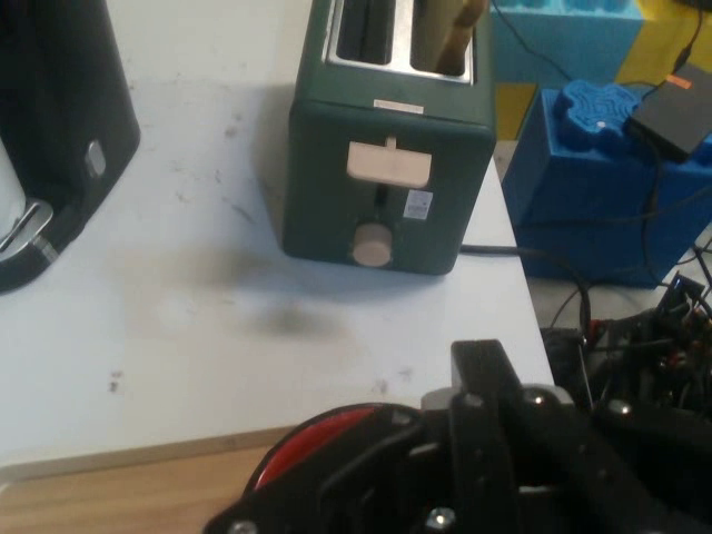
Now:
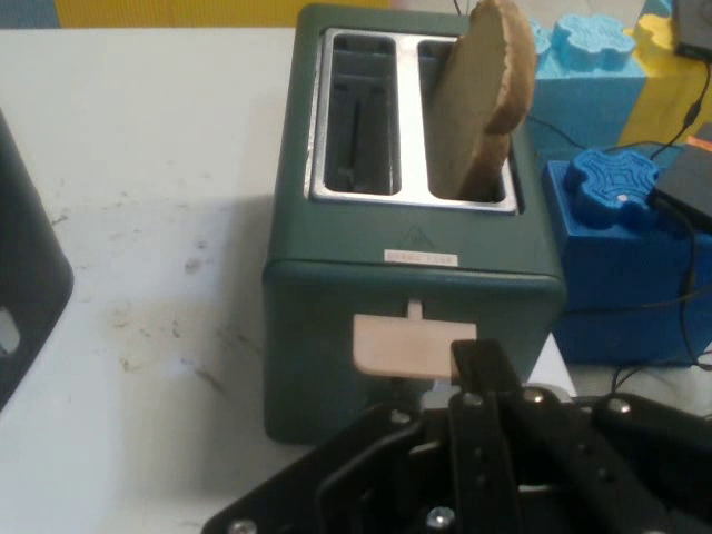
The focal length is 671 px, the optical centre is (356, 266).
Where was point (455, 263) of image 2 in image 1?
[421, 111]
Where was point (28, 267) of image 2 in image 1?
[113, 114]
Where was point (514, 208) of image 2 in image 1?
[470, 80]
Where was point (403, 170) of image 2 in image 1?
[393, 49]
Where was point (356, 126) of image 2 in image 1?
[366, 25]
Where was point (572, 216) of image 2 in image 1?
[556, 139]
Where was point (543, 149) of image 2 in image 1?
[543, 83]
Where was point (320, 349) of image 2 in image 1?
[326, 173]
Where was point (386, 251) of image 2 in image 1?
[375, 100]
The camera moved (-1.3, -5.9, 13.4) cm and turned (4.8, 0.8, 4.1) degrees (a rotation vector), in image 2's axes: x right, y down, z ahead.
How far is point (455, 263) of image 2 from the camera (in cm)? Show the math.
Match in image 1: (421, 111)
Lens distortion: small
Without the rotation = (421, 111) rotated by (-4.8, -0.8, -4.1) degrees = (402, 166)
Parallax in y = 166 - 263 = -97 px
Pixels from centre = 166 - 266 = -100 px
Depth = (focal length * move down - pixels from centre * move ahead) / parallax = (671 * (-5.9) - (-100) * 13.4) / (-97) = (-3958.9 - (-1340)) / (-97) = -2618.9 / (-97) = 27.0 cm
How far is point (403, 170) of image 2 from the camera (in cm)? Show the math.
Match in image 1: (393, 49)
Lens distortion: small
Without the rotation = (393, 49) rotated by (-4.8, -0.8, -4.1) degrees = (370, 108)
Parallax in y = 108 - 170 = -62 px
Pixels from centre = 108 - 266 = -158 px
Depth = (focal length * move down - pixels from centre * move ahead) / parallax = (671 * (-5.9) - (-158) * 13.4) / (-62) = (-3958.9 - (-2117.2)) / (-62) = -1841.7 / (-62) = 29.7 cm
